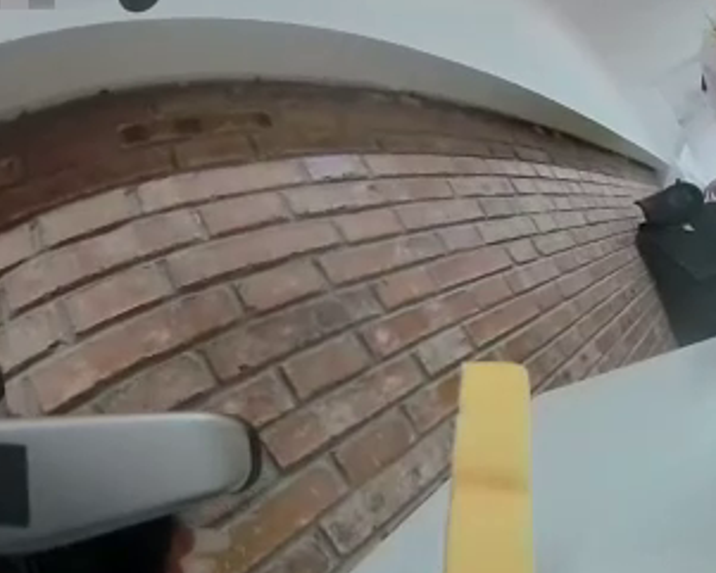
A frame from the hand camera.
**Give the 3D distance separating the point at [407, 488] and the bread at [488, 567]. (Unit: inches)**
15.1in.

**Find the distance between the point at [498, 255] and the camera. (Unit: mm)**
704mm.

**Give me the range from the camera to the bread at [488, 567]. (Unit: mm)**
64mm.

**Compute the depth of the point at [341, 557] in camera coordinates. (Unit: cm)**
33.4cm.

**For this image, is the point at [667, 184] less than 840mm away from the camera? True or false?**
False.

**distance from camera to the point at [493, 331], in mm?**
596mm.

